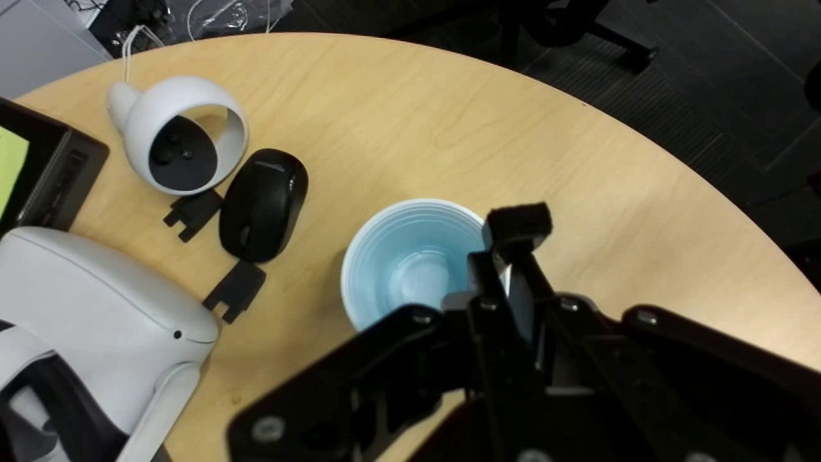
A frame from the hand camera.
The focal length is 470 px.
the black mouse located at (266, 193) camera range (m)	0.38
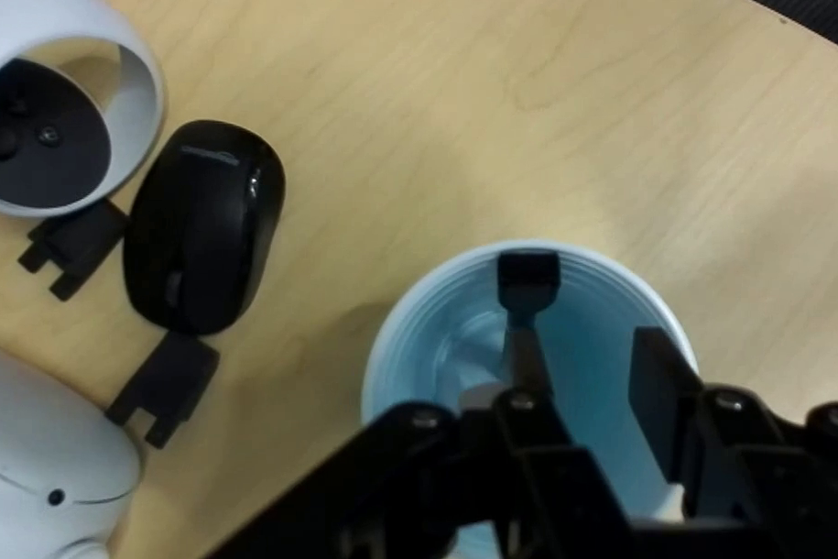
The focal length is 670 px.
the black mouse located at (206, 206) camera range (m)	0.29
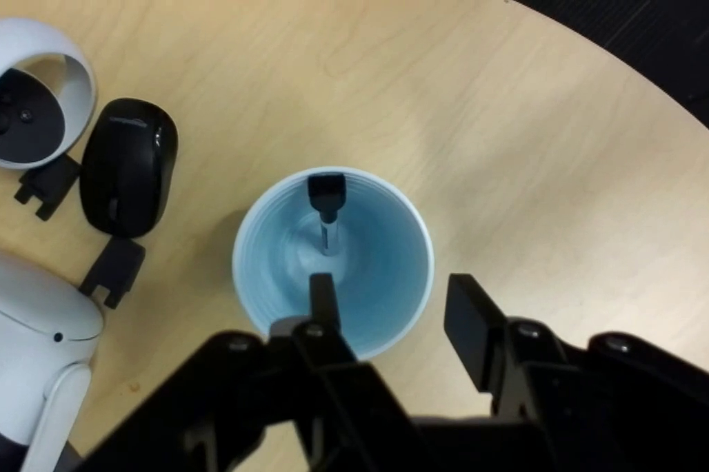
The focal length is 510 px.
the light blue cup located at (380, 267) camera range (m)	0.32
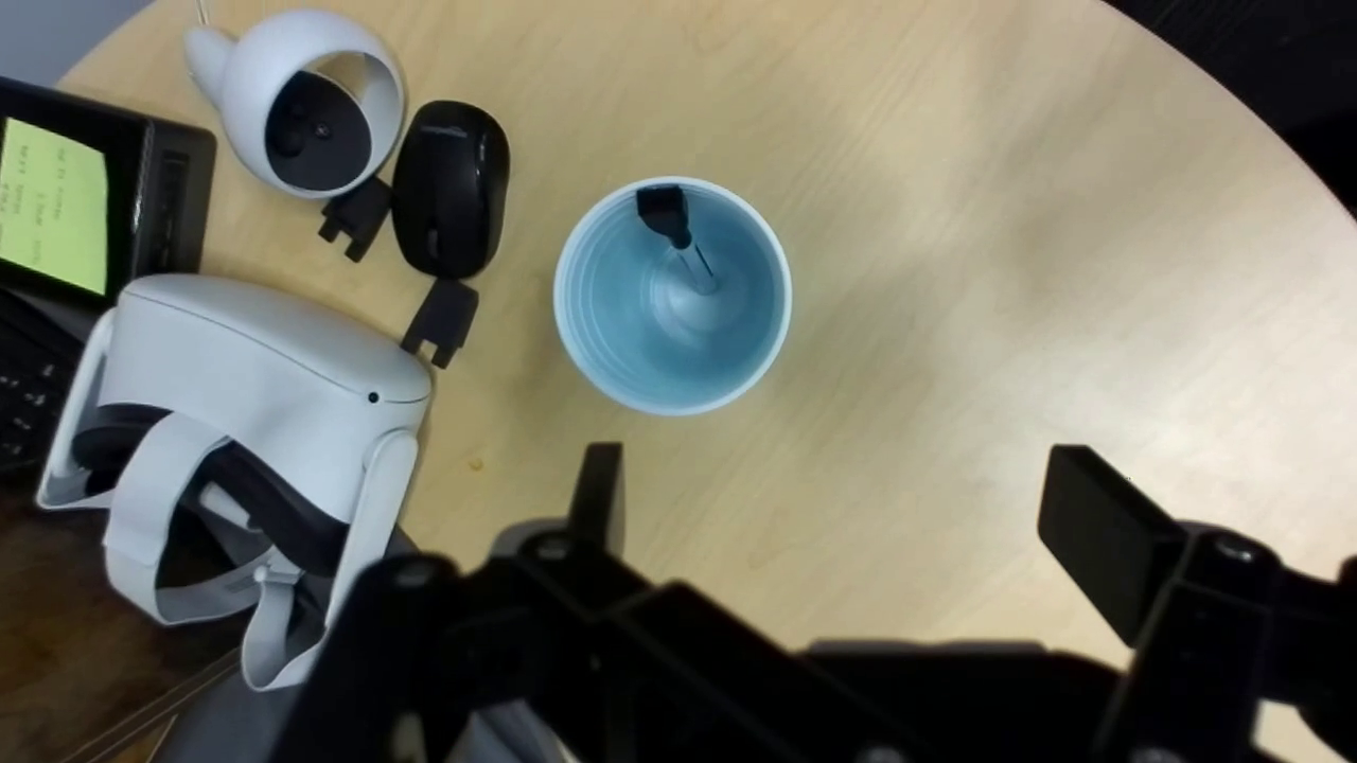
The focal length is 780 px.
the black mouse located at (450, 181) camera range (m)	0.41
